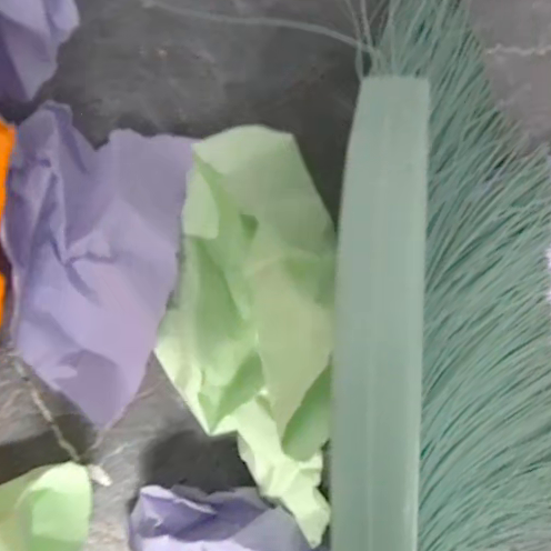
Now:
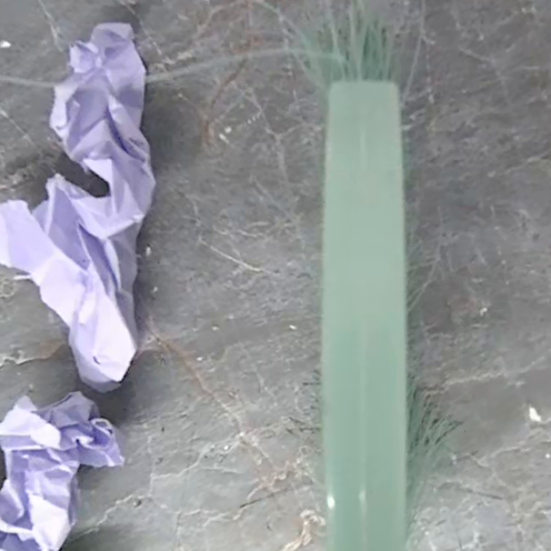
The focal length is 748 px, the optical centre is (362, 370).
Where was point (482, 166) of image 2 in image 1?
out of view
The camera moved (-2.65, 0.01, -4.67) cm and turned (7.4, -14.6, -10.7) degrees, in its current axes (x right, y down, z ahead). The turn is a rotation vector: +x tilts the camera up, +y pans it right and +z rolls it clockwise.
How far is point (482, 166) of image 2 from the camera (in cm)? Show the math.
Same point in image 1: out of view, so can't triangulate
Estimated depth: about 20.1 cm
